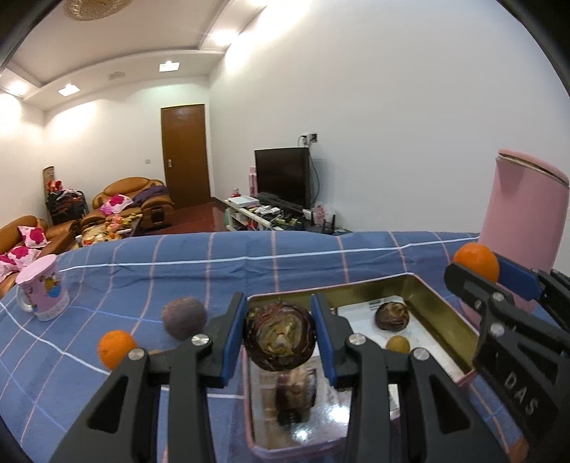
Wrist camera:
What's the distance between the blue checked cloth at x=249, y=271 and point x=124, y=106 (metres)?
4.592 m

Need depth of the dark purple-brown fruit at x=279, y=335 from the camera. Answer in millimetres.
92 mm

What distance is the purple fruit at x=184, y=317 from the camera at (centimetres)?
19.2 cm

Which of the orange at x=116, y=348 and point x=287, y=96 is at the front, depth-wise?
the orange at x=116, y=348

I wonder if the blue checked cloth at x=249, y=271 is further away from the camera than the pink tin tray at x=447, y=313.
yes

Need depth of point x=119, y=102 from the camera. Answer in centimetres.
261.8 cm

